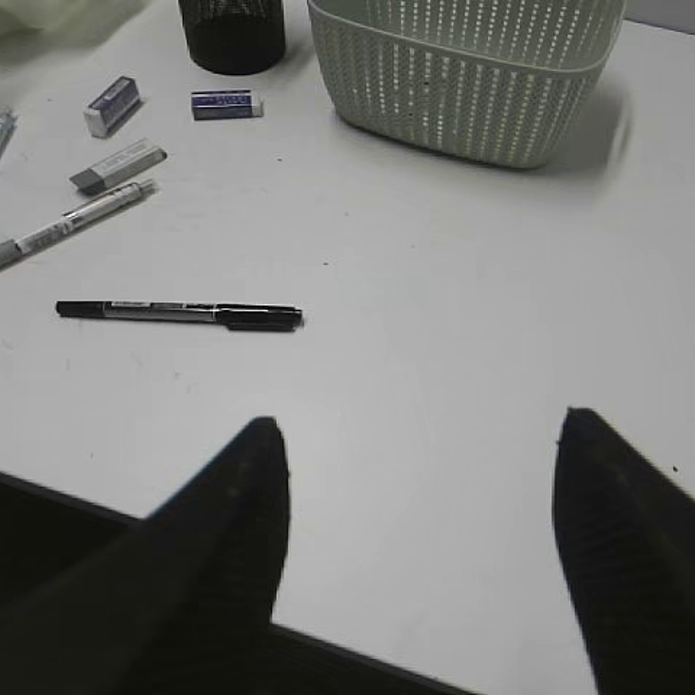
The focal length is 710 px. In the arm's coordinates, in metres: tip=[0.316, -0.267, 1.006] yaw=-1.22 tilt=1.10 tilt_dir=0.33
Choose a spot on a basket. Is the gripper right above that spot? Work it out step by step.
Basket: at (461, 74)
Spot straight below the gripper: below the image
Gap right in the image: about 0.033 m
Gap up in the image: about 0.348 m
Image right, in the arm's axes = (cos(yaw), sin(yaw)) = (cos(-1.22), sin(-1.22)) = (0.344, -0.939)
Image up, in the arm's axes = (-sin(yaw), cos(yaw)) = (0.939, 0.344)
Move = gap right * image right + gap up * image up = 0.033 * (0.344, -0.939) + 0.348 * (0.939, 0.344) = (0.338, 0.089) m
Target = tip + move = (0.316, -0.267) + (0.338, 0.089) = (0.654, -0.178) m
Distance to move = sqrt(0.338^2 + 0.089^2) = 0.350 m
Lined up (within 0.02 m)? 0.350 >= 0.02, so no
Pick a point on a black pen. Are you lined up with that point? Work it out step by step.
Black pen: at (180, 310)
Spot straight below the gripper: below the image
Gap right in the image: about -0.130 m
Gap up in the image: about 0.206 m
Image right, in the arm's axes = (cos(yaw), sin(yaw)) = (cos(-1.22), sin(-1.22)) = (0.344, -0.939)
Image up, in the arm's axes = (-sin(yaw), cos(yaw)) = (0.939, 0.344)
Move = gap right * image right + gap up * image up = -0.130 * (0.344, -0.939) + 0.206 * (0.939, 0.344) = (0.149, 0.193) m
Target = tip + move = (0.316, -0.267) + (0.149, 0.193) = (0.465, -0.074) m
Distance to move = sqrt(0.149^2 + 0.193^2) = 0.244 m
Lined up (within 0.02 m)? 0.244 >= 0.02, so no
